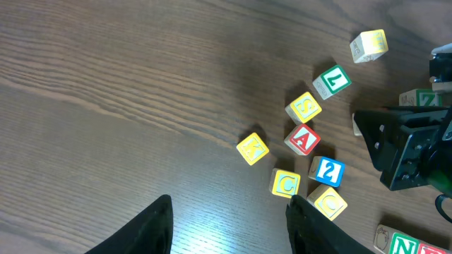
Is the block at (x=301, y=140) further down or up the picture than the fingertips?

up

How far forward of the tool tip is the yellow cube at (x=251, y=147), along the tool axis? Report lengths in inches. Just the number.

7

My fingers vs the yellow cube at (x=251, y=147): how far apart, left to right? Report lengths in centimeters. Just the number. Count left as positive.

-3

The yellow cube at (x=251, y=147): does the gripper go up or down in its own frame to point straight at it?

down

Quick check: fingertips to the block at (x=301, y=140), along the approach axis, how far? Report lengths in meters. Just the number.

0.17

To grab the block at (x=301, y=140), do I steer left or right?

right

